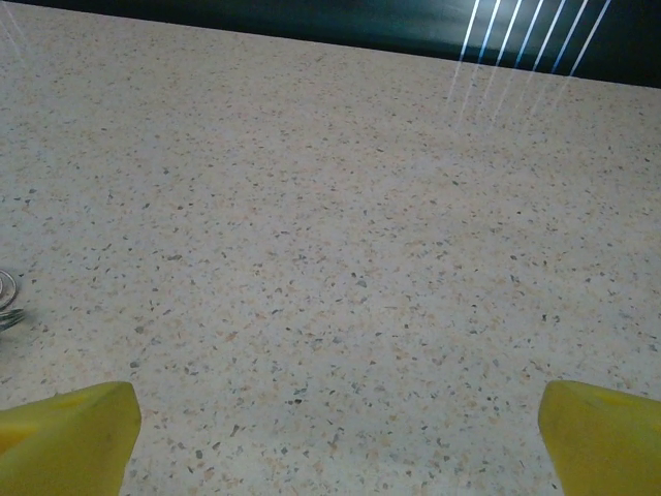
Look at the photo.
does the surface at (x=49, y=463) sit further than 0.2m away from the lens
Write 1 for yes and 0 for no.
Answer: 0
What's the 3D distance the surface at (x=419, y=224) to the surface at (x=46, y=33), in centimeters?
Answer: 39.8cm
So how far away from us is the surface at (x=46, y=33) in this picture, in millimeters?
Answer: 379mm
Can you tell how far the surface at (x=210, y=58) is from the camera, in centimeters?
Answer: 36.3cm
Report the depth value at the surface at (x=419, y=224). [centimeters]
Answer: 24.3cm
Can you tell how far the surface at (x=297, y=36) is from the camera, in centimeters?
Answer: 42.0cm
